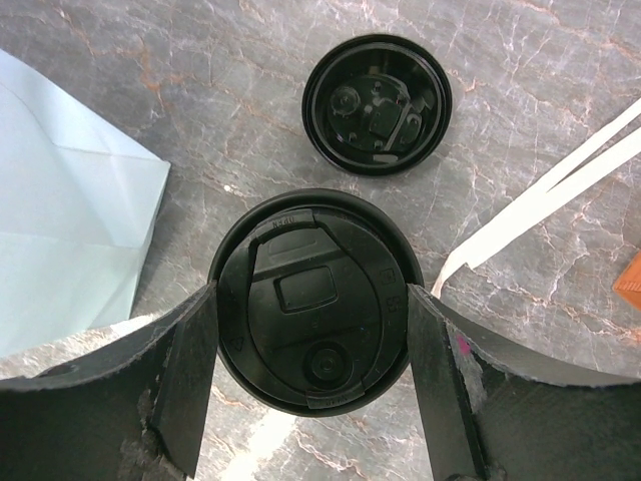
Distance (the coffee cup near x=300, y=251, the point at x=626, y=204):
23.2cm
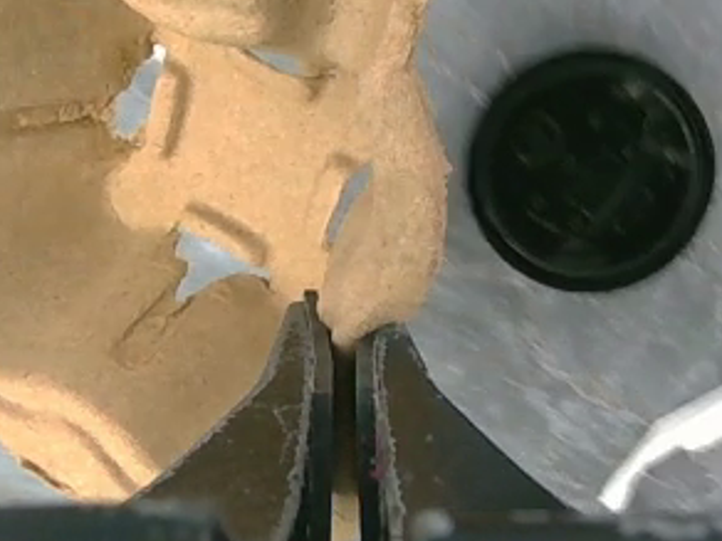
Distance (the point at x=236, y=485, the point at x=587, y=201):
29.9cm
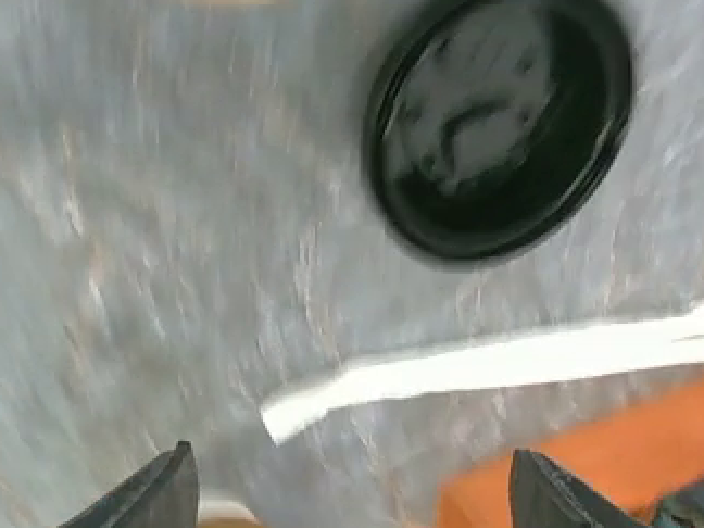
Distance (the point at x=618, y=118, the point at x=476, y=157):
4.5cm
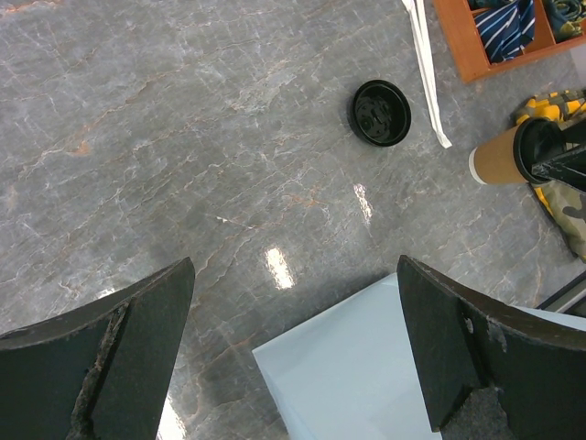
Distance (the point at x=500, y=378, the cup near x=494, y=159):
50.3cm
